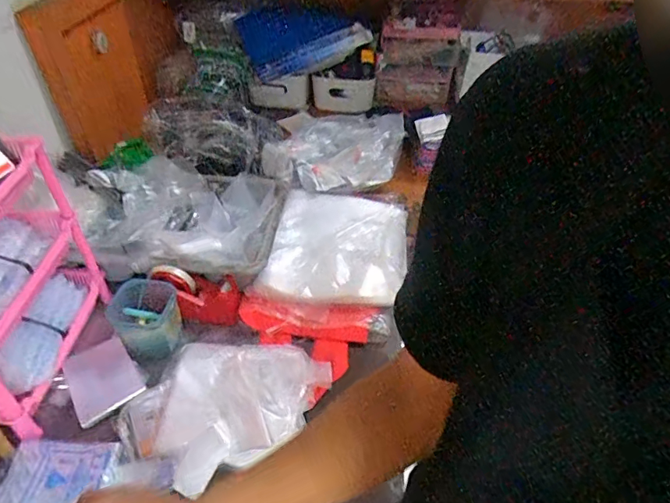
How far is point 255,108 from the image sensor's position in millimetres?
1434

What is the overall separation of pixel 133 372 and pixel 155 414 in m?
0.109

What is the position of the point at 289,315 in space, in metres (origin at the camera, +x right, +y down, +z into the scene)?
(-0.082, 0.116, 0.860)

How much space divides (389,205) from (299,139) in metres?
0.308

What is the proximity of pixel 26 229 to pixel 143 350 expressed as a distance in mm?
272

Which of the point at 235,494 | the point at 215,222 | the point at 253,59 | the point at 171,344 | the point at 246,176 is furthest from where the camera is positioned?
the point at 253,59

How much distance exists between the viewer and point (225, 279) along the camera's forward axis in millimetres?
864

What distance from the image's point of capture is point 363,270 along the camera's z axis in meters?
0.918

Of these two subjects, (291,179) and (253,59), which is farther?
(253,59)

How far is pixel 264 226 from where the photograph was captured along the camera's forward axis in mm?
955

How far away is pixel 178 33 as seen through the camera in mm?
1505

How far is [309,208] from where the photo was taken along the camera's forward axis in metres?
1.073

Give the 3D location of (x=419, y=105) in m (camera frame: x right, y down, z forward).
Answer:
(0.287, -0.498, 1.618)

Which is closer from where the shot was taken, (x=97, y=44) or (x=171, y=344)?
(x=171, y=344)

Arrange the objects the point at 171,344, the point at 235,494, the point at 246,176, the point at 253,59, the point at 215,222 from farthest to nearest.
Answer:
the point at 253,59, the point at 246,176, the point at 215,222, the point at 171,344, the point at 235,494

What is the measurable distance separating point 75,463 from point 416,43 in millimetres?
1400

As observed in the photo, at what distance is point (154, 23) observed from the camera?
4.706ft

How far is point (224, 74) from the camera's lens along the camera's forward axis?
1.336 m

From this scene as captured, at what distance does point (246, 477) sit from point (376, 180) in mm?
832

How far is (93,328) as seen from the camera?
33.13 inches

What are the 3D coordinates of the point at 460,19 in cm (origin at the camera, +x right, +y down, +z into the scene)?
(38.8, -71.6, 146.8)

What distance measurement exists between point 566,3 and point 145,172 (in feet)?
3.774

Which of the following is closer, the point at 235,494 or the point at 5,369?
the point at 235,494
